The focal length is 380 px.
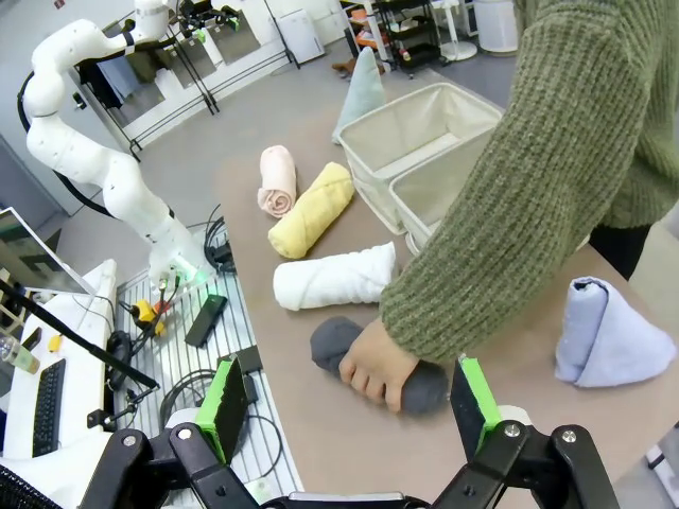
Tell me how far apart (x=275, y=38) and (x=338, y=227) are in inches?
146.60

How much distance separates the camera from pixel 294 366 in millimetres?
628

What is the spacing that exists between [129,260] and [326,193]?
2.412 meters

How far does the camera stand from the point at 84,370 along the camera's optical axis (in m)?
0.907

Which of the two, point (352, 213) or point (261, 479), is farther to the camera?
point (352, 213)

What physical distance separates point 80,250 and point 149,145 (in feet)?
5.003

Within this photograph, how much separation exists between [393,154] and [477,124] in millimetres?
209

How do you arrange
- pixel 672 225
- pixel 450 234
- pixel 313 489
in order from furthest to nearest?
pixel 672 225 > pixel 313 489 > pixel 450 234

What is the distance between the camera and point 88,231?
3231mm

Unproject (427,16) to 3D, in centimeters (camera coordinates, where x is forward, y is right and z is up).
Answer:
(261.7, 70.2, 200.3)

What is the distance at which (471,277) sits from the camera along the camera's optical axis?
34.6cm

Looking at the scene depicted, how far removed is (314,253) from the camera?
771mm

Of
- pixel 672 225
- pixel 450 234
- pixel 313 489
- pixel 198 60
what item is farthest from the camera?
pixel 198 60

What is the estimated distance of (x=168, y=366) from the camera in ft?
2.978

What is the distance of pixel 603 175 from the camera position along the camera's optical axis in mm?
285

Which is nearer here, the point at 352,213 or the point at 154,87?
the point at 352,213

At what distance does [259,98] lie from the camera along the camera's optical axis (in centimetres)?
357.7

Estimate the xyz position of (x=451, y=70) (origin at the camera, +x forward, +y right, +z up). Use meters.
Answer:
(2.764, 0.900, 1.565)

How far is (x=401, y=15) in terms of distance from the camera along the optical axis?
2.671 m

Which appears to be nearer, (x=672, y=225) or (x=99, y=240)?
(x=672, y=225)

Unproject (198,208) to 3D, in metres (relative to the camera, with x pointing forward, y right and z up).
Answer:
(2.700, -1.048, 0.406)

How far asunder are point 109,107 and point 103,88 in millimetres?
227

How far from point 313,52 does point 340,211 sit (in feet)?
11.889
